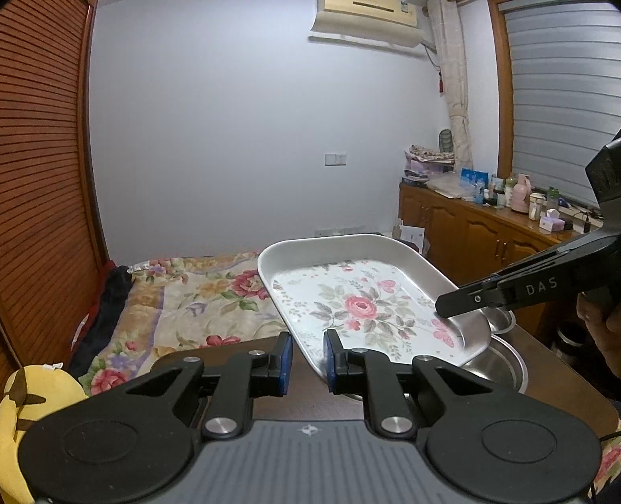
Report the depth value at the tray @ (364, 300). Give it in meters. -> 0.20 meters
Give the depth of point (505, 262) relative to the camera. Give it in meters. -> 1.36 meters
Depth to point (422, 56), please. Give it in meters. -> 2.00 meters
how about point (126, 124), is it farther than 1 meter from the camera
Yes or no? -> yes
